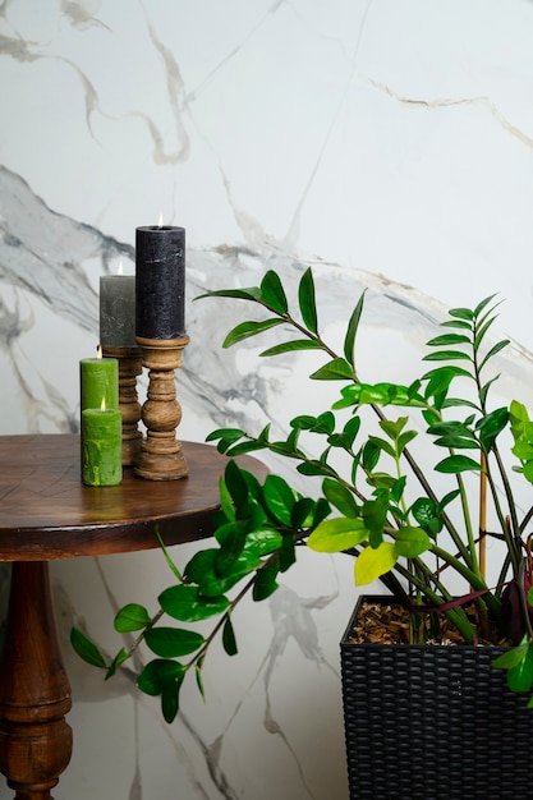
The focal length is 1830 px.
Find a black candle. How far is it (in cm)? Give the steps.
Location: (160, 281)
Edge pixels: (160, 338), (161, 225)
Size in the image = √((161 - 160)² + (338 - 225)²) = 113 px
Real size ≈ 14.9 cm
Depth = focal length · real size / size in the image = 1830 · 14.9 / 113 = 241.3 cm
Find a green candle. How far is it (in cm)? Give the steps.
Location: (101, 447)
Edge pixels: (101, 409), (102, 484)
Size in the image = √((102 - 101)² + (484 - 409)²) = 75 px
Real size ≈ 9.9 cm
Depth = focal length · real size / size in the image = 1830 · 9.9 / 75 = 241.6 cm
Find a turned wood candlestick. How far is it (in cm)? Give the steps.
Location: (161, 410)
Edge pixels: (160, 479), (162, 339)
Size in the image = √((162 - 160)² + (479 - 339)²) = 140 px
Real size ≈ 18.9 cm
Depth = focal length · real size / size in the image = 1830 · 18.9 / 140 = 247.1 cm
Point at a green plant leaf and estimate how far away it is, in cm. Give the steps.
Location: (353, 331)
Edge pixels: (348, 362), (363, 292)
Size in the image = √((363 - 348)² + (362 - 292)²) = 72 px
Real size ≈ 9.2 cm
Depth = focal length · real size / size in the image = 1830 · 9.2 / 72 = 233.8 cm
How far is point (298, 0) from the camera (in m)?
2.83
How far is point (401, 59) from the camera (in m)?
2.81
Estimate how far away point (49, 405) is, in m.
3.00
